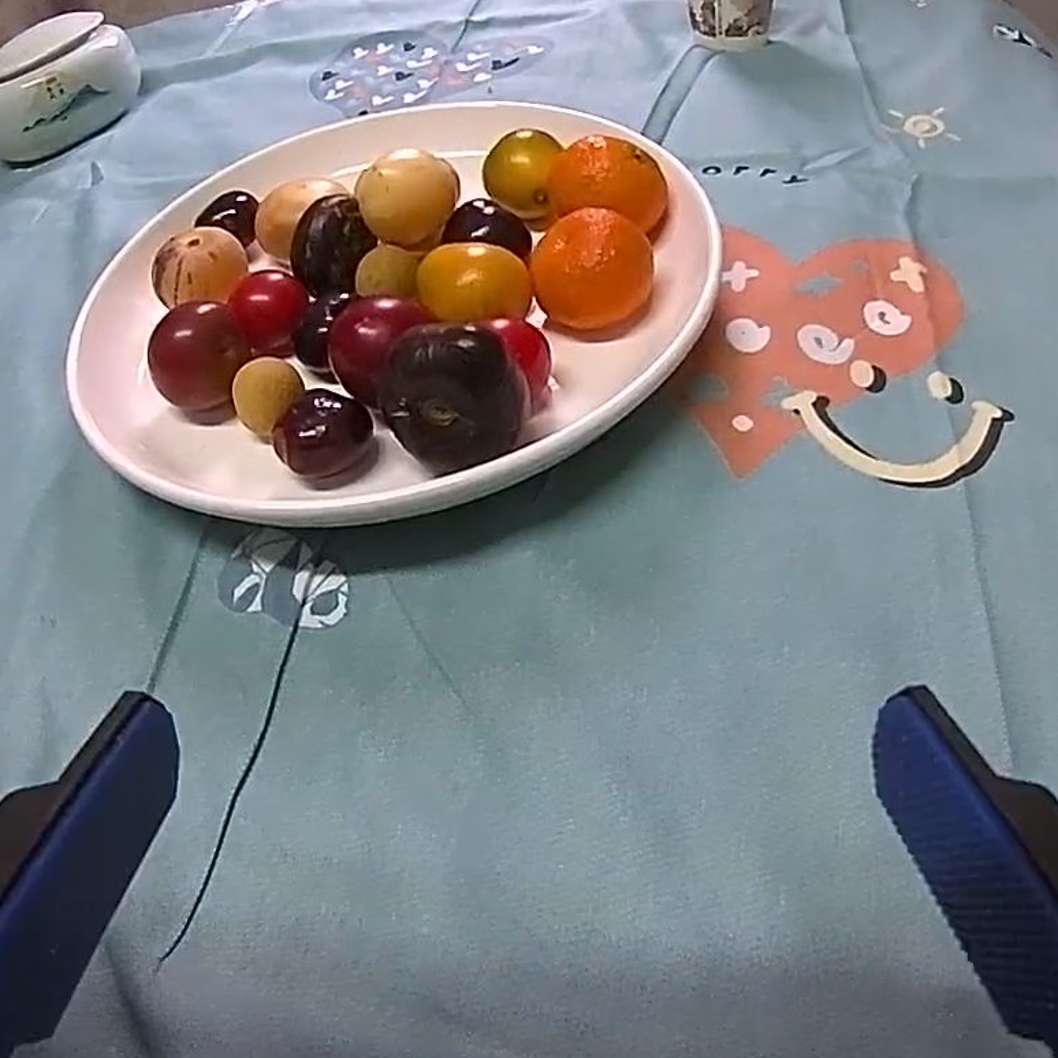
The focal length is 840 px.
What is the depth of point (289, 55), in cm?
57.5
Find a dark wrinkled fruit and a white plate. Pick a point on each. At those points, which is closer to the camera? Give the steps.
Dark wrinkled fruit: pixel (446, 390), depth: about 23.6 cm
White plate: pixel (119, 390), depth: about 29.5 cm
Depths: 23.6 < 29.5
Closer to the camera: dark wrinkled fruit
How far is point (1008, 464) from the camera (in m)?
0.245
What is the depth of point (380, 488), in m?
0.262
